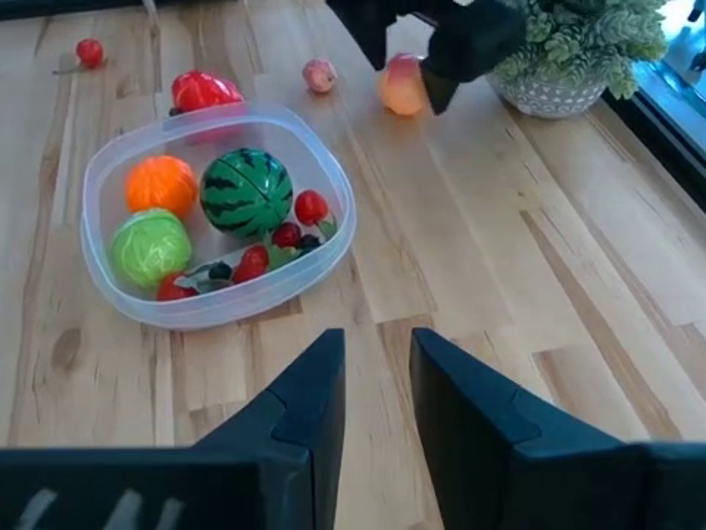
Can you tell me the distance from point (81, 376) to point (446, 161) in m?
0.317

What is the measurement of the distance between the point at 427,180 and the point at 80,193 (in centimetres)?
28.2

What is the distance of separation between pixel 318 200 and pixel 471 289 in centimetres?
12.2

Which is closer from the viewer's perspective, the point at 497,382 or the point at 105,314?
the point at 497,382

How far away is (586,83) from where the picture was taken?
39.1cm

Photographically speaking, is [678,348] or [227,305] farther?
[678,348]

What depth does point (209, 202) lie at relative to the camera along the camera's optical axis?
12.13 inches

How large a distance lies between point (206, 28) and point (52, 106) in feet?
0.618

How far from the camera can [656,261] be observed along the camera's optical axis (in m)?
0.353

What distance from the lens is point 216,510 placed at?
0.120ft

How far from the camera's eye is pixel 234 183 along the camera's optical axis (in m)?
0.301

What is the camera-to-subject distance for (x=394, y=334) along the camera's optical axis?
1.024 feet

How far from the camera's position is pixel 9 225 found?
1.174 feet

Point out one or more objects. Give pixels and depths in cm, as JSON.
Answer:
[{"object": "tupperware", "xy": [186, 248], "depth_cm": 30.5}, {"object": "watermelon", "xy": [244, 187], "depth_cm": 30.1}, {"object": "green cabbage", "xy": [147, 246], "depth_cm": 29.1}]

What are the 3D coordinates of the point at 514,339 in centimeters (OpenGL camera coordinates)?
(10.4, -4.8, -31.3)

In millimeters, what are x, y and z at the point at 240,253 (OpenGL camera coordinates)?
(-76, 7, -320)

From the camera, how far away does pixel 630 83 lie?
373 mm

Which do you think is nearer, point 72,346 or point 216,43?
point 72,346
